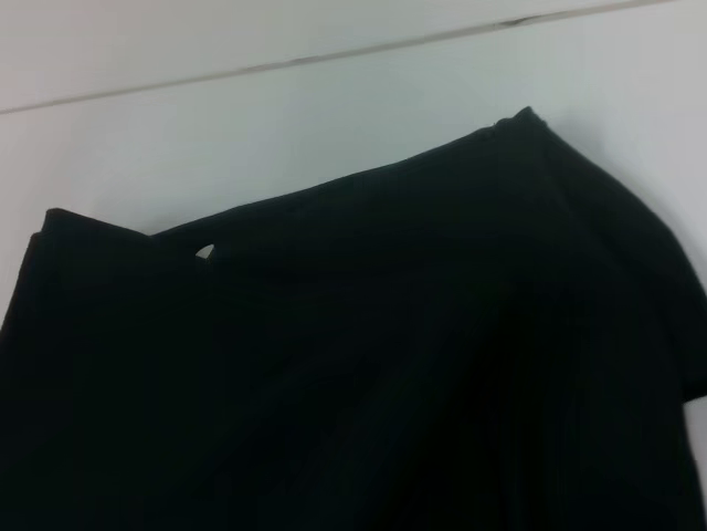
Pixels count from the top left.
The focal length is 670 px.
Give me the depth of the black shirt located at (354, 366). (in inches) Roughly is fine. Return JSON.
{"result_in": 10}
Give me the depth of the point at (555, 166). (in inches) Roughly is fine. Return JSON.
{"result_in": 10}
Give me the depth of the point at (438, 110). (in inches) Roughly is fine. Return JSON.
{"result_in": 12}
Give me the depth of the point at (64, 91). (in inches) Roughly is fine. Return JSON.
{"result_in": 17}
Give me the depth of the point at (598, 196). (in inches) Roughly is fine. Return JSON.
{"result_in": 10}
Give me the depth of the point at (461, 115). (in inches) Roughly is fine. Return JSON.
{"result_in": 11}
